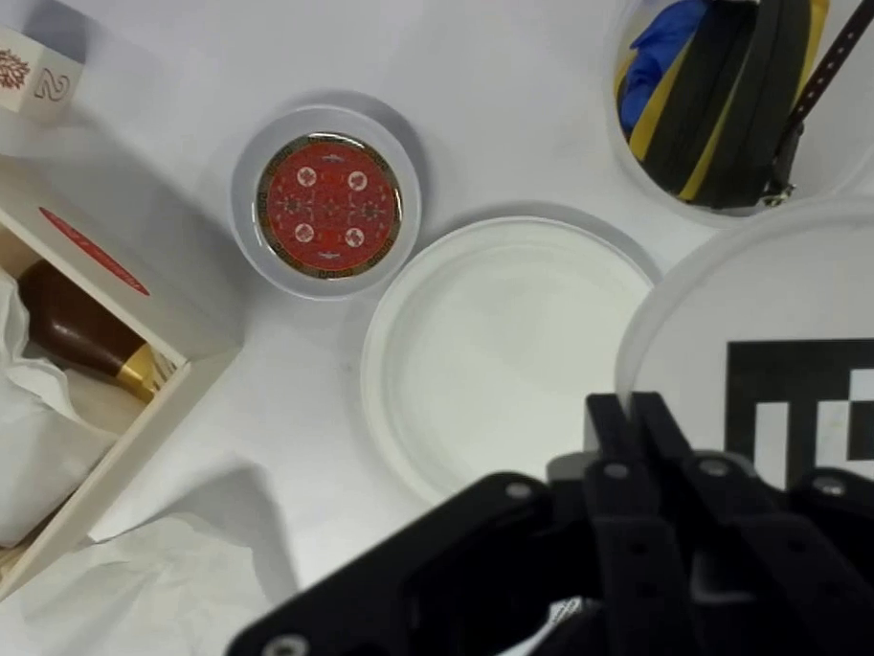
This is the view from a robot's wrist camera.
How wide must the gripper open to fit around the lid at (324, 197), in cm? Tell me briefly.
Maybe 8.7 centimeters.
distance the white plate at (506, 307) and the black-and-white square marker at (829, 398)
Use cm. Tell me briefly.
18.5 centimeters or so.
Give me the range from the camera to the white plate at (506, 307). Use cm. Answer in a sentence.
I'd say 34.3 centimeters.
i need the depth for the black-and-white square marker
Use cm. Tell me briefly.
Approximately 18.0 centimeters.
